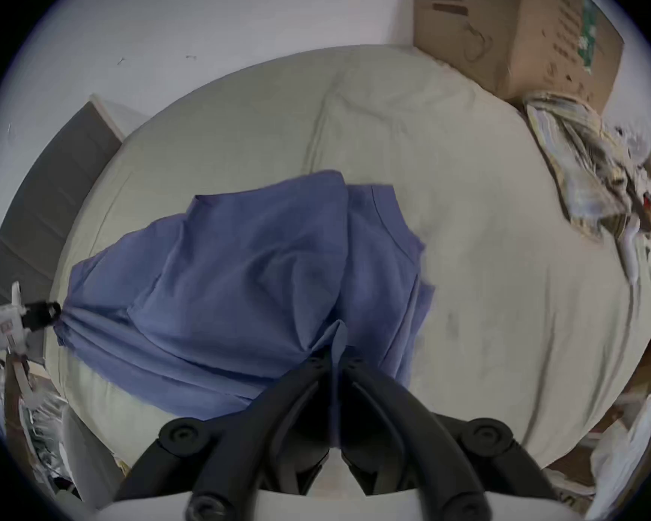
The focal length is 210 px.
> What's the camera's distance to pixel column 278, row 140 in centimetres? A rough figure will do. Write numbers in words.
Twenty-six centimetres.
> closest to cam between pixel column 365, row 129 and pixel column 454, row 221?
Pixel column 454, row 221.
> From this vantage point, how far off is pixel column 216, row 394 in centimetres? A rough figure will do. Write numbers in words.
Thirteen centimetres.
